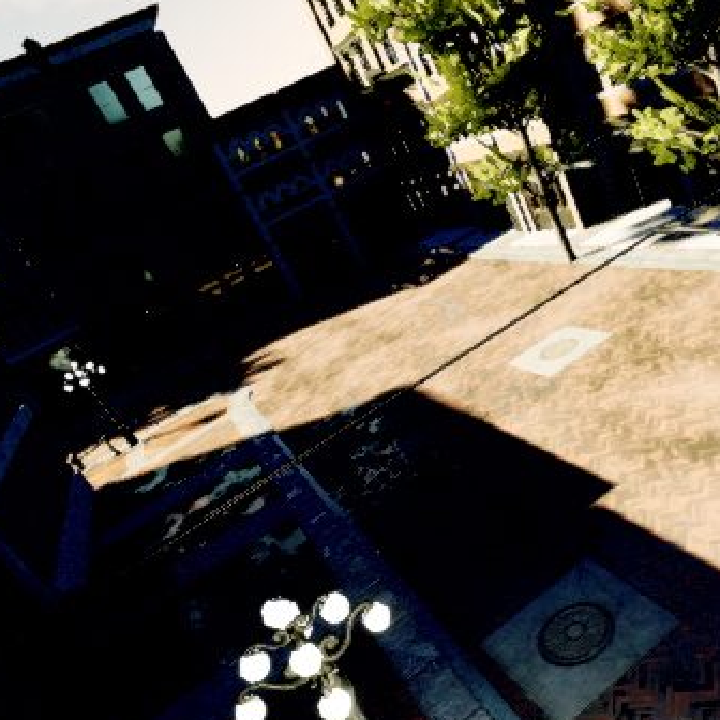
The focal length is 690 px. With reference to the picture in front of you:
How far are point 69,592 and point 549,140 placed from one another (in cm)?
1989

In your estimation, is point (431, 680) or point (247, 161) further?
point (247, 161)

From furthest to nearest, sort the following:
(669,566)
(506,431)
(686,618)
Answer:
(506,431)
(669,566)
(686,618)

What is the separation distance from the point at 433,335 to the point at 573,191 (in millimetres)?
7669

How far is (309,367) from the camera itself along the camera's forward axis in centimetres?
2659

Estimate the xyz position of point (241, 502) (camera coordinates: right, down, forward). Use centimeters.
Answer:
(-286, 364, 1794)

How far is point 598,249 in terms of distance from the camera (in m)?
22.1

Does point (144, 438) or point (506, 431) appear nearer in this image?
point (506, 431)

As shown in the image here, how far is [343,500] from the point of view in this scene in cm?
1549

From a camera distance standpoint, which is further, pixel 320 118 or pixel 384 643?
pixel 320 118

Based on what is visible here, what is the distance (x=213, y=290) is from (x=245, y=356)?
22.5 feet

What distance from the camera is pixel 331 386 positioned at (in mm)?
23256

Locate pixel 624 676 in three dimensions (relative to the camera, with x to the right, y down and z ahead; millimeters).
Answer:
(3186, 3826, 7619)

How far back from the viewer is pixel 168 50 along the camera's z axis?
36.5 meters

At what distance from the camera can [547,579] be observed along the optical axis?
32.1 feet

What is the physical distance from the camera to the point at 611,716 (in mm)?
7246

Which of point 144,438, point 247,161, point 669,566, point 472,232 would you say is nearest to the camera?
point 669,566

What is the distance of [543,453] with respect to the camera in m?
13.0

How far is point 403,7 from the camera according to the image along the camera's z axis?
19848mm

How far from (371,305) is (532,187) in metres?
8.60

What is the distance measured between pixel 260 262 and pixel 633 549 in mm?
32193

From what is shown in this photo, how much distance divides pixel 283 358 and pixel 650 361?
18086 mm

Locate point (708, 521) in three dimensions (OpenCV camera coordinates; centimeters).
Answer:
(504, 234, 908)
